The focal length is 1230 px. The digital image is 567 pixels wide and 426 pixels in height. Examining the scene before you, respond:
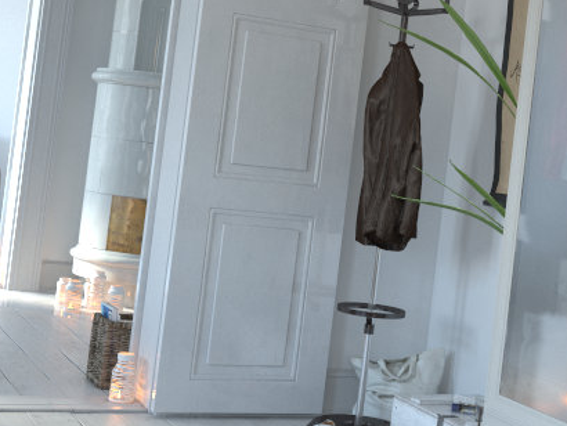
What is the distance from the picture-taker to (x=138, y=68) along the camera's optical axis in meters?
7.11

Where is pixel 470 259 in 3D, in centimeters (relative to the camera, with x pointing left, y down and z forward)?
(-73, 18, 476)

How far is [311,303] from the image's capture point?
4.72 m

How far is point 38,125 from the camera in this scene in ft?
24.0

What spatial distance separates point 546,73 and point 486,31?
1.10 m

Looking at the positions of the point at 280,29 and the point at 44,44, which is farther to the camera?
the point at 44,44

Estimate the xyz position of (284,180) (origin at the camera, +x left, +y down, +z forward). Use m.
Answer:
(0.00, -0.12, 4.63)

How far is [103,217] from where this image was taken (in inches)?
279

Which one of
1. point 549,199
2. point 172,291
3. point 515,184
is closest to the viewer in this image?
point 515,184

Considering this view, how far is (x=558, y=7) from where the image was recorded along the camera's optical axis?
5811 mm

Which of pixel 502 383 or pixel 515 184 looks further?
pixel 502 383

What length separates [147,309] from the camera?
15.6 feet

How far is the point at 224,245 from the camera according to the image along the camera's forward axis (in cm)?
456

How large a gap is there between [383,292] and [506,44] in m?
1.11

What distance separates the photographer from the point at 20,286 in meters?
7.38

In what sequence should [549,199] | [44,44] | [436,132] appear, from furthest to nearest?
[44,44], [549,199], [436,132]

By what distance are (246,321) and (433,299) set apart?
84 cm

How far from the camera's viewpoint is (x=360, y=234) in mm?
4483

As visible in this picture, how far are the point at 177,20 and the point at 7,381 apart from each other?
60.6 inches

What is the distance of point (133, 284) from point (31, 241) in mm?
759

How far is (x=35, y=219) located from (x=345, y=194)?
124 inches

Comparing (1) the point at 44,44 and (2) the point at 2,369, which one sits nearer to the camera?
(2) the point at 2,369

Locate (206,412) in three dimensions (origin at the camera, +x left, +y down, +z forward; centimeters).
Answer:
(28, 73, 460)
